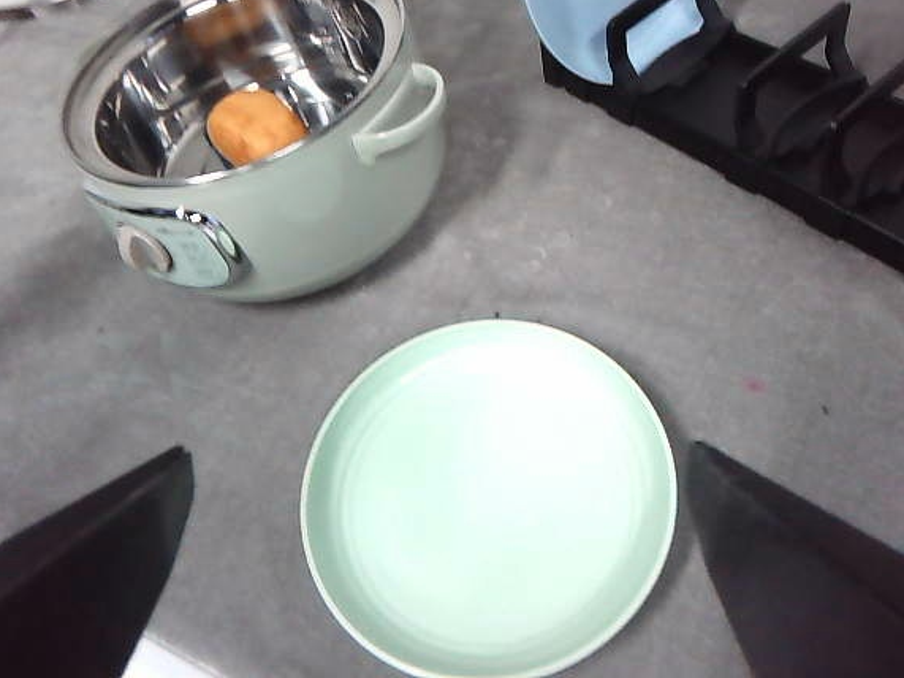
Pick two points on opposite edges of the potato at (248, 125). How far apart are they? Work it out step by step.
Physical size ≈ 6.0 cm
Opposite edges: (213, 143), (286, 106)
Size in the image = √((286 - 213)² + (143 - 106)²) = 82 px
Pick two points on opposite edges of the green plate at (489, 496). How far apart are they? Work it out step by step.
Physical size ≈ 19.9 cm
Opposite edges: (301, 498), (676, 498)
Size in the image = 676 - 301 = 375 px
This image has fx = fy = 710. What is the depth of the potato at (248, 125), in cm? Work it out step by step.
Distance from the camera = focal length × physical size / size in the image = 710 × 6.0 / 82 = 52.0 cm
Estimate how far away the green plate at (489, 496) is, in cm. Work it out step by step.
Distance from the camera = focal length × physical size / size in the image = 710 × 19.9 / 375 = 37.7 cm
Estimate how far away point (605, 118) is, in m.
0.561
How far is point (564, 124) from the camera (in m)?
0.567
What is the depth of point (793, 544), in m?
0.091
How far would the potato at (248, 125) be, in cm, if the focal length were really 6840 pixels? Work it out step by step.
Distance from the camera = focal length × physical size / size in the image = 6840 × 6.0 / 82 = 500.5 cm
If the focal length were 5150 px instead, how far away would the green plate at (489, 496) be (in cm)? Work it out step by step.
Distance from the camera = focal length × physical size / size in the image = 5150 × 19.9 / 375 = 273.3 cm
